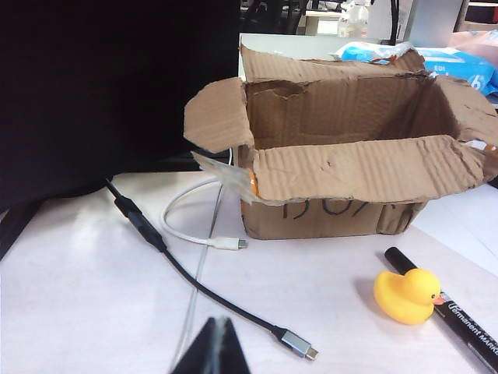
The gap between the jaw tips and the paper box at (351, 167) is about 196mm.
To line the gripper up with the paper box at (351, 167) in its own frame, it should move 79mm to the right and 35mm down.
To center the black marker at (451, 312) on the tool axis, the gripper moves 165mm to the right and 145mm down.
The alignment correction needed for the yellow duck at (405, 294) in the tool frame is 126mm to the right and 130mm down.
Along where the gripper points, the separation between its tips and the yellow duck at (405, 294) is 140mm.
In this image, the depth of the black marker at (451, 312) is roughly 284mm.
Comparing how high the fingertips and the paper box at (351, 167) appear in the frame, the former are lower.
